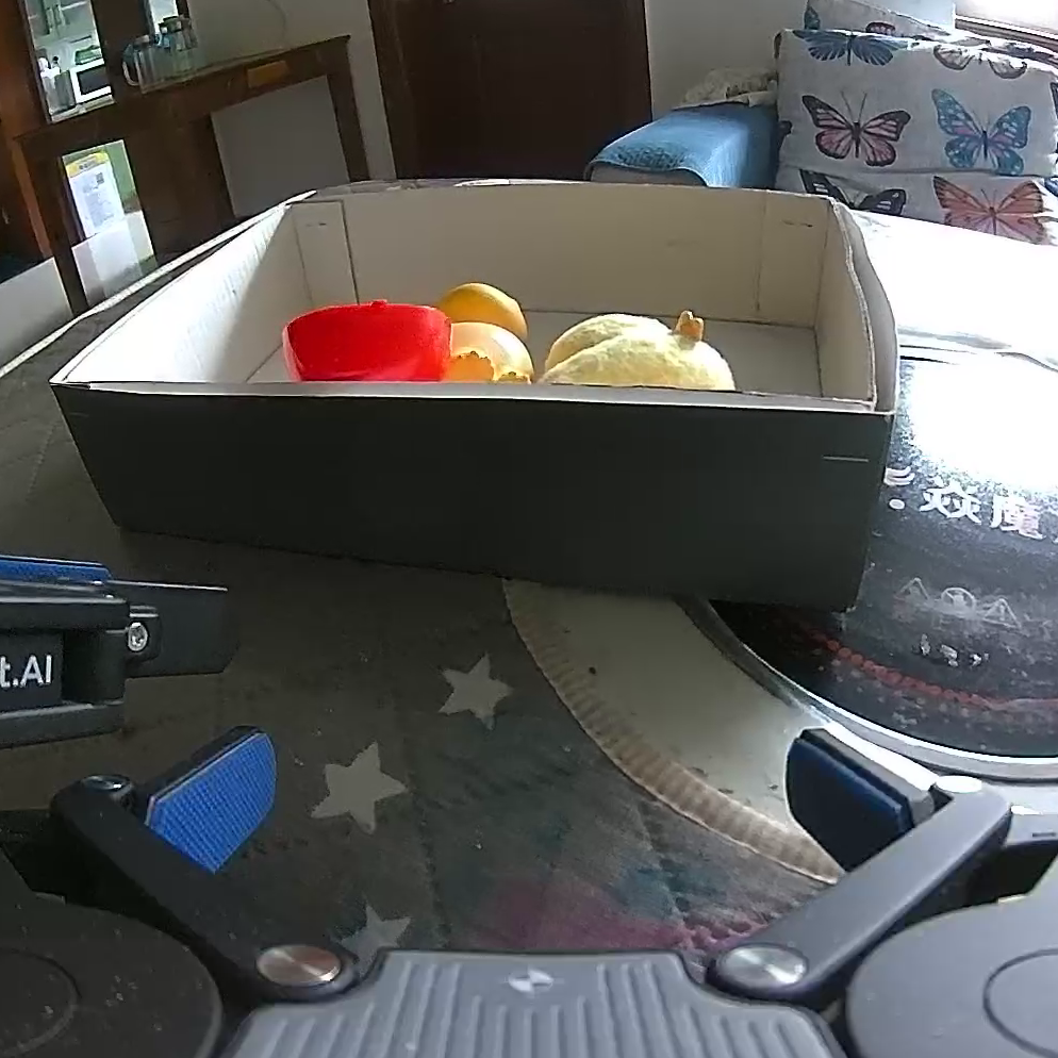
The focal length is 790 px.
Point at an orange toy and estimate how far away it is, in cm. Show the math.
Pixel: (485, 308)
Endpoints: (442, 296), (524, 317)
Size in pixels = √((524 - 442)² + (317 - 296)²) = 85 px
Physical size ≈ 3.4 cm
Distance from the camera = focal length · physical size / size in pixels = 790 · 3.4 / 85 = 31.6 cm
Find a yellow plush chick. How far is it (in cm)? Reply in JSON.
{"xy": [638, 361], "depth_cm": 23.0}
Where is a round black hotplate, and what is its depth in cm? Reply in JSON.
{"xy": [1053, 616], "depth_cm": 21.4}
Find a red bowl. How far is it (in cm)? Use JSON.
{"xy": [368, 342], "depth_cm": 22.6}
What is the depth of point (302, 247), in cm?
39.2
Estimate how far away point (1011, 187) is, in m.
1.19
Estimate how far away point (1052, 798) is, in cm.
16.7
